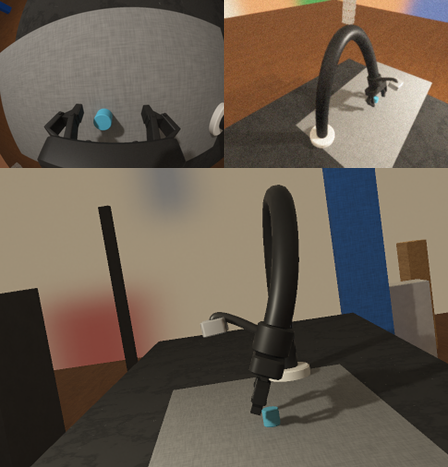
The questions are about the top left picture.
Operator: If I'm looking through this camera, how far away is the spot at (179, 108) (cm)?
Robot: 14.5
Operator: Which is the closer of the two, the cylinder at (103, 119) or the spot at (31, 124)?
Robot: cylinder at (103, 119)
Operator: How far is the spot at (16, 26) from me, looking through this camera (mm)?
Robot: 748
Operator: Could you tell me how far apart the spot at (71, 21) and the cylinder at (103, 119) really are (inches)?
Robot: 6.7
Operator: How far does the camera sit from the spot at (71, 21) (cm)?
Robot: 14.0
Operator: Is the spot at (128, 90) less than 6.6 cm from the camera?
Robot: No.
